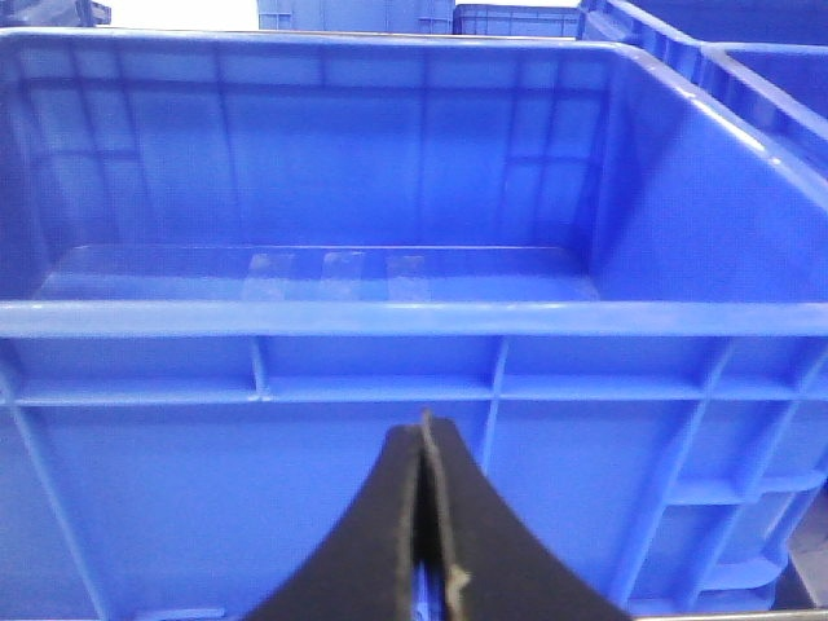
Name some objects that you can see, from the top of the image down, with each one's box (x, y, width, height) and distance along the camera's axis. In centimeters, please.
- blue plastic bin: [0, 28, 828, 592]; 46.7 cm
- blue plastic bin: [699, 44, 129, 133]; 35.5 cm

